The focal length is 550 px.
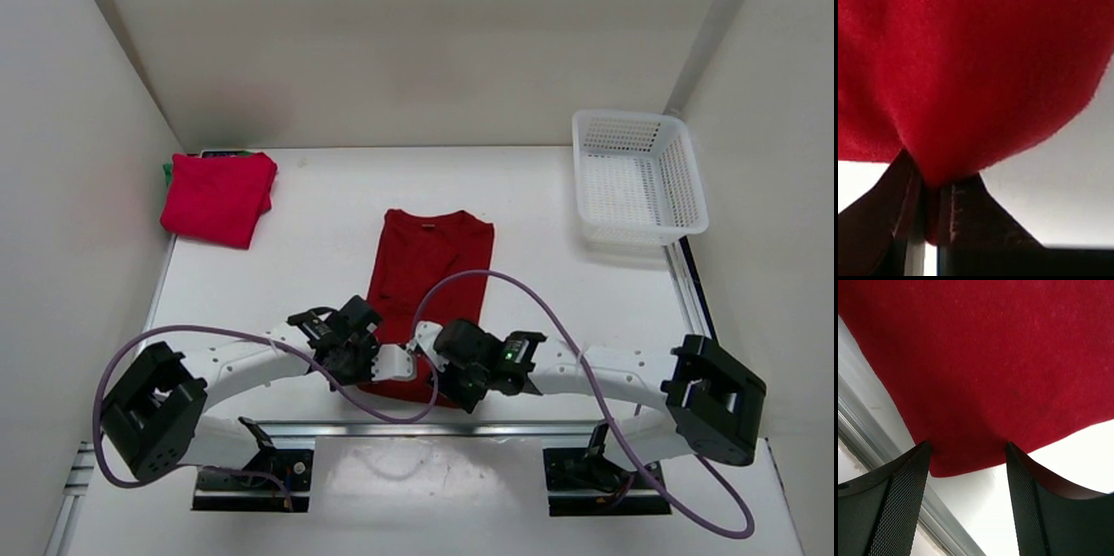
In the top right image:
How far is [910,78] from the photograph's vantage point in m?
0.128

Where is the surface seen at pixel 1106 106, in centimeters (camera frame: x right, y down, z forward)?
(3.3, -0.8, 13.9)

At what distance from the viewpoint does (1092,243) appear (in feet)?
0.561

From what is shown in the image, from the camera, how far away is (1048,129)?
0.136 metres

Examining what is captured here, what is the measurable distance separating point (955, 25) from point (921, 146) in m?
0.032

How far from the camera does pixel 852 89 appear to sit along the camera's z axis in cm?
13.8

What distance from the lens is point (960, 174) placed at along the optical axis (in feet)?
0.436

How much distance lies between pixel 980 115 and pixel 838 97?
4.0 cm

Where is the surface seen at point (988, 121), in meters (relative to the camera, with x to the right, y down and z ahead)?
(0.003, -0.004, 0.130)

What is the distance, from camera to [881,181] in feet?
0.380

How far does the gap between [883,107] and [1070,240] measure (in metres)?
0.073

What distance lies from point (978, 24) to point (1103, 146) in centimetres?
5.3

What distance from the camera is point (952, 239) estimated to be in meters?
0.085

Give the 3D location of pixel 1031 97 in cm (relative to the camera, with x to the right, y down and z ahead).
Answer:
(1.3, -1.0, 12.8)

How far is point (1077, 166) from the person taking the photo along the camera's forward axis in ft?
0.501

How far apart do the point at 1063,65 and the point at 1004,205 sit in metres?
0.055

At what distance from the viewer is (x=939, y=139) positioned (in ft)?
0.432
